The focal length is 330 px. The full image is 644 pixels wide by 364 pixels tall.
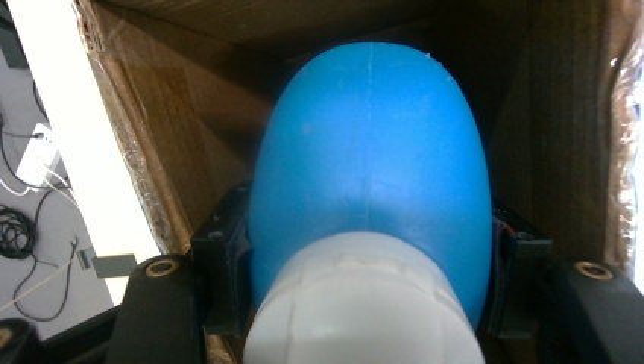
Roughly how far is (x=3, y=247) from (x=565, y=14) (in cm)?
165.3

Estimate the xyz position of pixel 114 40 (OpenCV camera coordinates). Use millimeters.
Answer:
(-44, -30, 69)

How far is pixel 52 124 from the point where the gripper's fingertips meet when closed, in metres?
0.299

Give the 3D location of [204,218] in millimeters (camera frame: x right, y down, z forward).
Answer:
(-27, 8, 76)

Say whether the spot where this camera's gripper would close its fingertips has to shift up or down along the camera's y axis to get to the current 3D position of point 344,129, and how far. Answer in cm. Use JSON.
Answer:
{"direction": "up", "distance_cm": 1.9}

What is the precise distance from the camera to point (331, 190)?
71 millimetres

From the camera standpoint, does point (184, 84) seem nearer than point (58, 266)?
Yes

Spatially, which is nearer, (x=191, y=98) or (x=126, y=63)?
(x=126, y=63)

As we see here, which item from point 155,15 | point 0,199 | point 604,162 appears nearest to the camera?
point 604,162

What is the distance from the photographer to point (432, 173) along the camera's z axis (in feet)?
0.235

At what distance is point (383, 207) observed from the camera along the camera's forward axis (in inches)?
2.72

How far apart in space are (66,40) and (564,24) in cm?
32.4

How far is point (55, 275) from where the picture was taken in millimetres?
1180

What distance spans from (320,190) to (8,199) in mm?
1500

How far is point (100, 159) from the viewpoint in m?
0.281

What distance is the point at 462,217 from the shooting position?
72 millimetres

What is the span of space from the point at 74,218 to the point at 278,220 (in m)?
1.326

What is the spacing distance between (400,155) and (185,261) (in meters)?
0.050

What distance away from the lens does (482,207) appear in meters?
0.075

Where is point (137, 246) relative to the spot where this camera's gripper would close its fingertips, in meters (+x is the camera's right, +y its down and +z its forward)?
(-0.179, 0.051, 0.187)

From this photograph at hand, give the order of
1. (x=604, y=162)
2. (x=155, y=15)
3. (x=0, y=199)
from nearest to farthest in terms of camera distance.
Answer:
(x=604, y=162) → (x=155, y=15) → (x=0, y=199)

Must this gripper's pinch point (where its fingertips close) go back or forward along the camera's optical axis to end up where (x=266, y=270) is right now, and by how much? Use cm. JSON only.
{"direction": "back", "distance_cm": 3.7}

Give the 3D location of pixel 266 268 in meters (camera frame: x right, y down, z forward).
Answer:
(-0.013, 0.020, 0.076)

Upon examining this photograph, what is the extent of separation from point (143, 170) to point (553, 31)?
9.8cm

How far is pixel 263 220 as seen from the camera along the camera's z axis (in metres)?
0.077

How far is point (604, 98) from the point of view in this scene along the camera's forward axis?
0.197 feet

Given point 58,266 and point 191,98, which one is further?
point 58,266
